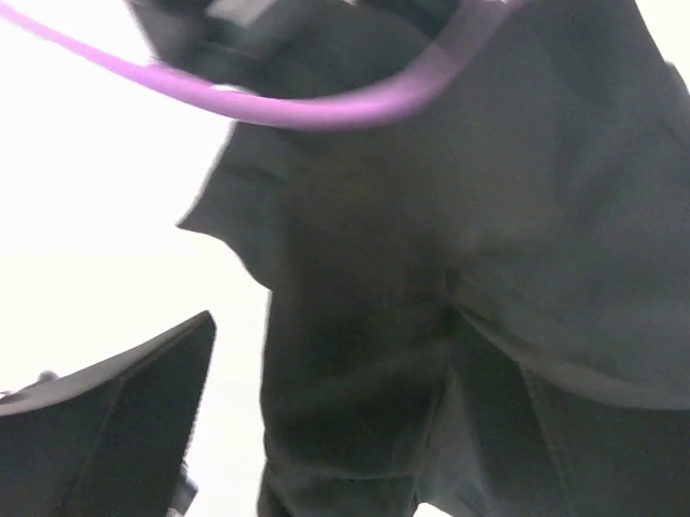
The dark cloth @ x=468, y=241, left or right of the fingertips, and how much (centimetres)? Count right as positive.
=> 6.0
Along the direction of approach, how far does the dark cloth @ x=468, y=241 lie ahead of the tips (centimetres)?
=> 4.9
